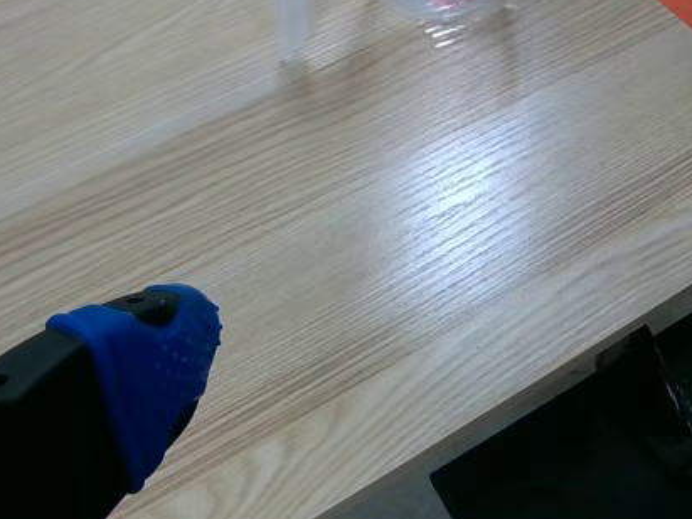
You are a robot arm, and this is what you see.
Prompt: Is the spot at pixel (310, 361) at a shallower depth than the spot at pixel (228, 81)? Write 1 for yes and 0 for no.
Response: 1

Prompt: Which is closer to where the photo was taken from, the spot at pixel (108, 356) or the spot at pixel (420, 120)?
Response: The spot at pixel (108, 356)

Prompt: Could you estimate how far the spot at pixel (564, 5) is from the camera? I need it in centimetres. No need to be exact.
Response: 35 cm

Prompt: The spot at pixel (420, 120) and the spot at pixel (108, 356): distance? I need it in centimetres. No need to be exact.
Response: 26 cm

